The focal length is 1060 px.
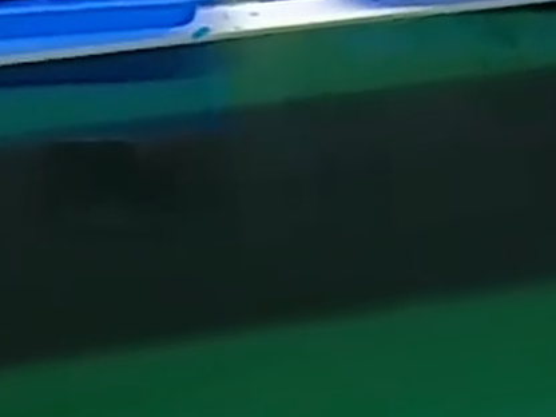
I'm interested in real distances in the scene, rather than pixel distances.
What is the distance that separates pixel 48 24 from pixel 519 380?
405 millimetres

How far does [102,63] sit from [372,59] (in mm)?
193

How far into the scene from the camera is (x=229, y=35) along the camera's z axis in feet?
2.430

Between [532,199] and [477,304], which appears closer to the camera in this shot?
[477,304]

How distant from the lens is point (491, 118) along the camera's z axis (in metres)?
0.757

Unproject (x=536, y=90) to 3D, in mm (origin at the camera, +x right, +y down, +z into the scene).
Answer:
(181, -83, 742)

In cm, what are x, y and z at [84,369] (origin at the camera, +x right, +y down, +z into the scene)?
(-10.1, 8.4, 55.1)

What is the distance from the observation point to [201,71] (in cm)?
75.6

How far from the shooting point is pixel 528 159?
2.473ft

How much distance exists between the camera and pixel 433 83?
76.4cm

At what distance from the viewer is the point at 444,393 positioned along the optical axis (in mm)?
549

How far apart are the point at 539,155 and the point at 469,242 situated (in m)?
0.081

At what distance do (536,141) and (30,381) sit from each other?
39.9 cm

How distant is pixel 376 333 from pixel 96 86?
0.328m

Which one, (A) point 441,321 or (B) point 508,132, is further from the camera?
(B) point 508,132

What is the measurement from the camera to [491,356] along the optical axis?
1.777 feet

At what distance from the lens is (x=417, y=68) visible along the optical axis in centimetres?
76.2

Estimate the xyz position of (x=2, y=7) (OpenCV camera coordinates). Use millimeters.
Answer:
(-190, -138, 729)

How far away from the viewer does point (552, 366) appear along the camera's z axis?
0.527 m

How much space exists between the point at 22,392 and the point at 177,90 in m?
0.298
